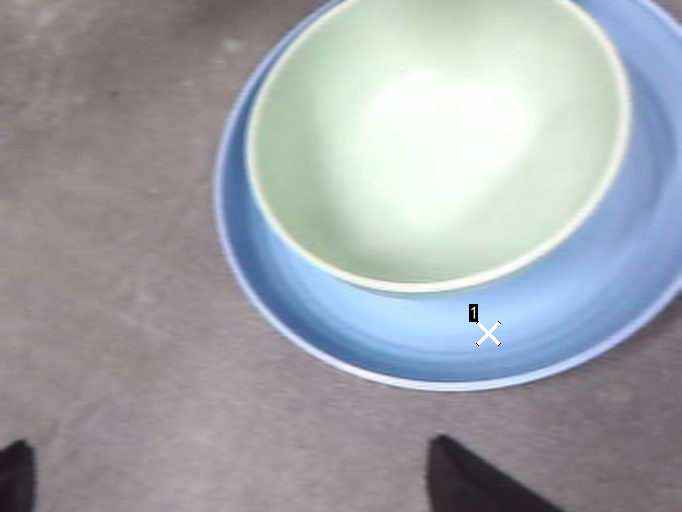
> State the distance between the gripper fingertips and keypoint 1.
8.2 in
